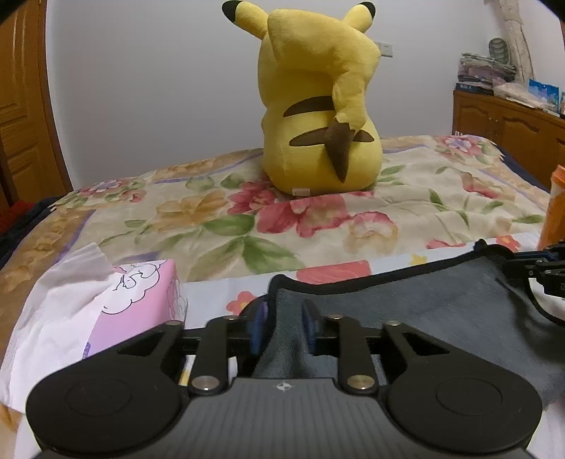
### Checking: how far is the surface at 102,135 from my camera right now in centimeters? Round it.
114 cm.

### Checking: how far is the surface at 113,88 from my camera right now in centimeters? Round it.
101 cm.

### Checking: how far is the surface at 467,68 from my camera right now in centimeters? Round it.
108 cm.

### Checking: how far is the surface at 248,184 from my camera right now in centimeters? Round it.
52 cm.

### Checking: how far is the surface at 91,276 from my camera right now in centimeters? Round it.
16 cm.

